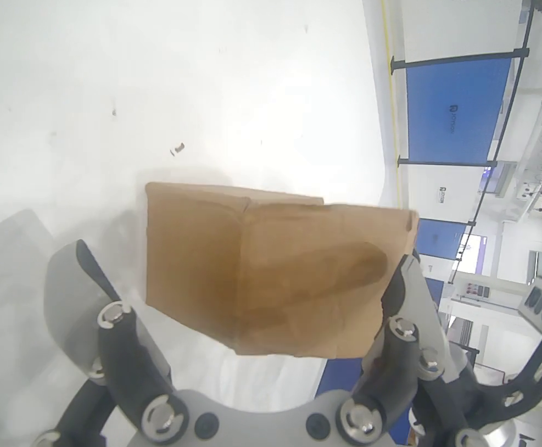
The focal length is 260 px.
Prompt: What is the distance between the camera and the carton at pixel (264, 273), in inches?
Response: Roughly 4.7 in.

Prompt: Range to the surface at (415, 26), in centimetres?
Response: Estimated at 245.2 cm.

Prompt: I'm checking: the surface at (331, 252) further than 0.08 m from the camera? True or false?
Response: true

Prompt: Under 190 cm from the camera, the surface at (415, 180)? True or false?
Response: false

